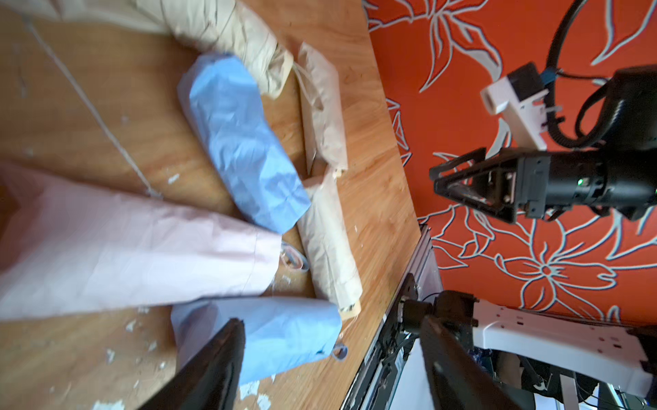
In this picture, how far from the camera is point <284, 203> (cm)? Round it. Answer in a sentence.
From where the picture was taken, point <284, 203> is about 23 centimetres away.

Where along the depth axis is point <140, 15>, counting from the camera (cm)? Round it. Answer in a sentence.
The z-distance from the camera to point <140, 15> is 19 centimetres.

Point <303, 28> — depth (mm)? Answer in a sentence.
Point <303, 28> has a depth from the camera of 364 millimetres.

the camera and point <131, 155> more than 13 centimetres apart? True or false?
True.

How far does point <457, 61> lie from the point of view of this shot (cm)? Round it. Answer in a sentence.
Point <457, 61> has a depth from the camera of 55 centimetres.

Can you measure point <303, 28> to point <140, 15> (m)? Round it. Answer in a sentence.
The straight-line distance between point <303, 28> and point <140, 15> is 0.23 metres.

